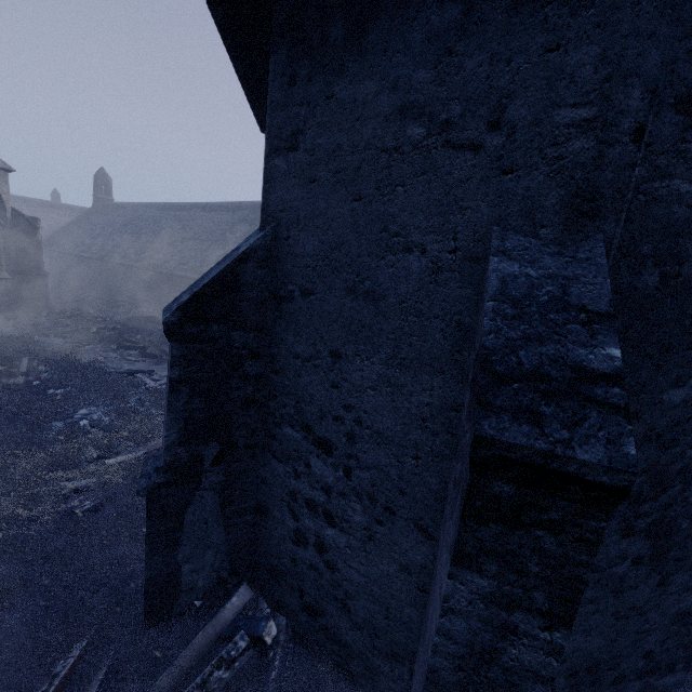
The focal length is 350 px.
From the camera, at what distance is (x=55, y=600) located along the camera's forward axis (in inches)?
173

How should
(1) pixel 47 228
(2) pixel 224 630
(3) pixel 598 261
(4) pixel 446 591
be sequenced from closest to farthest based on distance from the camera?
(4) pixel 446 591, (3) pixel 598 261, (2) pixel 224 630, (1) pixel 47 228

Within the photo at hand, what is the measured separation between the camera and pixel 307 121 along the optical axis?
3.33m

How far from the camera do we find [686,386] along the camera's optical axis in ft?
9.41

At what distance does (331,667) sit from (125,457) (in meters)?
5.92

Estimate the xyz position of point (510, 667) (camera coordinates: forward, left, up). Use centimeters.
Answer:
(188, -90, -175)

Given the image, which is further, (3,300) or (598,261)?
(3,300)

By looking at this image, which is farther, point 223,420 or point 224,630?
point 224,630

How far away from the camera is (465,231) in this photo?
261 centimetres

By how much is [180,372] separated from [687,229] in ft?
14.5

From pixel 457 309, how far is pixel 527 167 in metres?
1.05

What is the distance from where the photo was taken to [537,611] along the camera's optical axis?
180cm

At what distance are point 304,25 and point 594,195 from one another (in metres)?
3.00

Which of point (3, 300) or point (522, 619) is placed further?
point (3, 300)

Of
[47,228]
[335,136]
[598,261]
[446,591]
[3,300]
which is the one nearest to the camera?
[446,591]

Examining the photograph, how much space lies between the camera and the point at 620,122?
2137 mm

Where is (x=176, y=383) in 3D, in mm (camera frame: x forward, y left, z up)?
(3564, 1743, -384)

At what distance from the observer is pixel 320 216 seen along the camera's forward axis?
3.37m

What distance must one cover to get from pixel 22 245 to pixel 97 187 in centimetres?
2985

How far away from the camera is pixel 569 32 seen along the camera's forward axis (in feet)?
6.97

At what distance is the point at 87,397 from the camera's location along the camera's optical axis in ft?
33.1

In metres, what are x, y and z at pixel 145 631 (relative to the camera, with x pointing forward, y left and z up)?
(4.02, 2.33, -3.33)

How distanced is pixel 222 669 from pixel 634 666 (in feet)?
14.6
